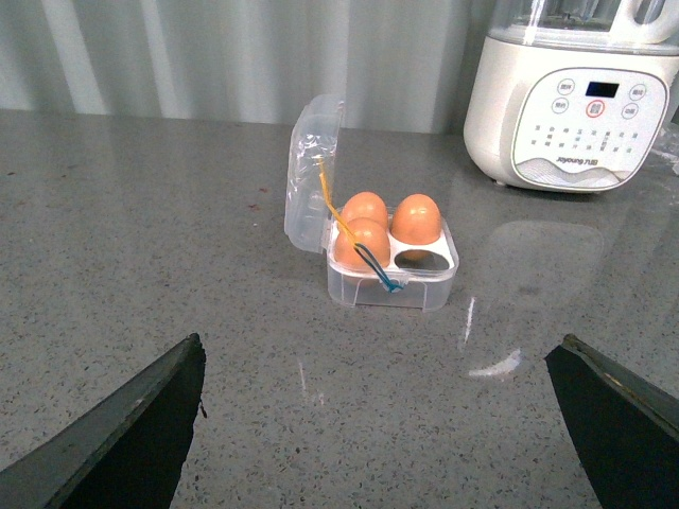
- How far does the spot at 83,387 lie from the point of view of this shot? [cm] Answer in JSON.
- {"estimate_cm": 24.8}
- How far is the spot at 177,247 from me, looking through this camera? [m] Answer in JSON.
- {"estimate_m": 0.385}
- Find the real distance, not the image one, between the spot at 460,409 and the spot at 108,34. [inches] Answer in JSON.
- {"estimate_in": 30.4}
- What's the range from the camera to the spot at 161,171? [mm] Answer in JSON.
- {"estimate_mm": 537}
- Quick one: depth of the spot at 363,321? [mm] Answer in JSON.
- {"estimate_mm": 310}
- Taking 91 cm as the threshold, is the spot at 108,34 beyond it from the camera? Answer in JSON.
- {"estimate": false}
